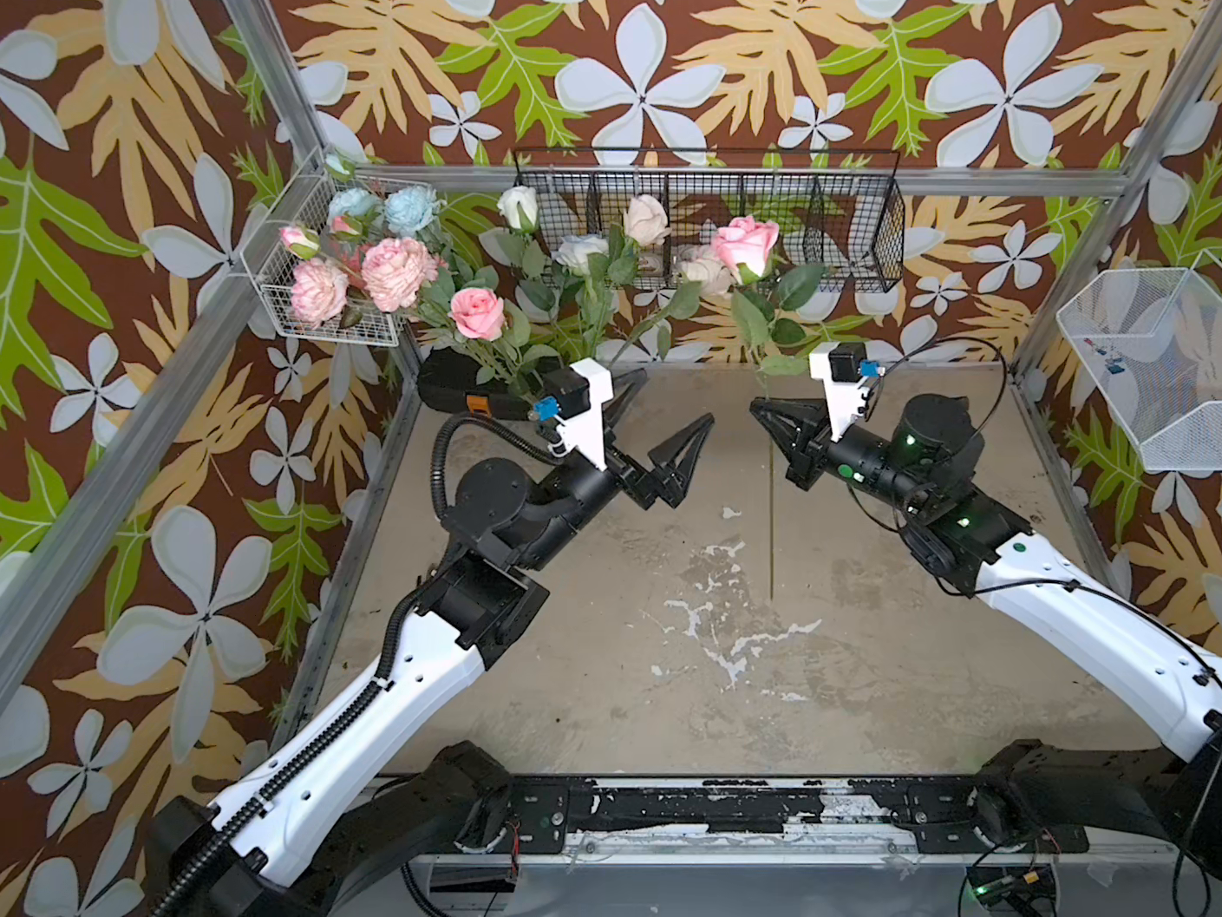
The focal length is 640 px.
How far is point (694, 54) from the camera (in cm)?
83.3
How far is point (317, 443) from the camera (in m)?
0.952
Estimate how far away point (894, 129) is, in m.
0.909
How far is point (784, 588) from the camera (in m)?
0.947
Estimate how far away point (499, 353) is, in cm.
73.5
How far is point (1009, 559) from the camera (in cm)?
53.1
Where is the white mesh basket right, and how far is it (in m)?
(1196, 378), 0.834 m
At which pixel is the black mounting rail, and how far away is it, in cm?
(523, 814), 75.5 cm
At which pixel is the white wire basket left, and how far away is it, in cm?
(338, 258), 63.4 cm
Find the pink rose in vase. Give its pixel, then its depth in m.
(480, 314), 0.647 m
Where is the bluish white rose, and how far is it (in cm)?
(573, 251), 81.6 cm
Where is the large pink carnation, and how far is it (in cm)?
(395, 271), 62.4 cm
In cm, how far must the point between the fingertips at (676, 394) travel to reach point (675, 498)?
10.3
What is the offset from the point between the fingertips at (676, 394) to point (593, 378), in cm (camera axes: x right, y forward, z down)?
-6.5, -9.4, -0.7
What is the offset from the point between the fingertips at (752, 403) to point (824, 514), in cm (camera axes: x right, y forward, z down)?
7.1, -3.3, 11.6
